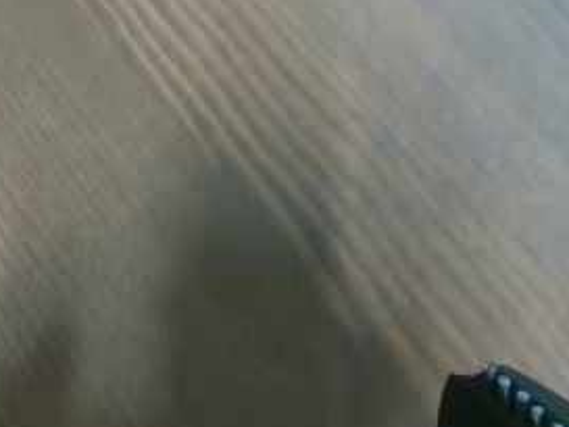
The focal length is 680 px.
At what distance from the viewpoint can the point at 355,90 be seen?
288 mm

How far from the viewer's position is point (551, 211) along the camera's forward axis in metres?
0.31

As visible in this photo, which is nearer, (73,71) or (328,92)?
(73,71)

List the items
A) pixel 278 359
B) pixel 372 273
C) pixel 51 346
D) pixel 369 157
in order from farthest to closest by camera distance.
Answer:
pixel 369 157
pixel 372 273
pixel 278 359
pixel 51 346

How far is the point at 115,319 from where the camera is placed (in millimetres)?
208

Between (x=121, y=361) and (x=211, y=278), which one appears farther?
(x=211, y=278)

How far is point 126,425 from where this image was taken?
19.8 centimetres

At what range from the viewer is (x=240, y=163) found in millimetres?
249

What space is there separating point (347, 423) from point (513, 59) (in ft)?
0.66

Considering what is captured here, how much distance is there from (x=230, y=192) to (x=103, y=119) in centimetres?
5.2

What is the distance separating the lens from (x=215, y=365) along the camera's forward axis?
21.7cm

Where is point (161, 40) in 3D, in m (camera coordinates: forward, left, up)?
(0.255, 0.048, 0.067)

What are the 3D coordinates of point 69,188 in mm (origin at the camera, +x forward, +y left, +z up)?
(217, 71, 8)

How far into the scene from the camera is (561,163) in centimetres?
32.3

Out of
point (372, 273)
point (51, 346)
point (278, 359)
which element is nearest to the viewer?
point (51, 346)

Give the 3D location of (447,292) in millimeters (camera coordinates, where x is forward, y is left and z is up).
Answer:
(268, -59, -29)

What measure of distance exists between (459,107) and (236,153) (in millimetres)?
114

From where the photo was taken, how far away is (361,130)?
28.1 cm

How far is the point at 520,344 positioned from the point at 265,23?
0.16 meters

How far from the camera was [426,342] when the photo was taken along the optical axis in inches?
10.05

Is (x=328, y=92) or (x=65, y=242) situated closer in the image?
(x=65, y=242)

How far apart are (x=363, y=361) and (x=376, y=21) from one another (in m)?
0.15
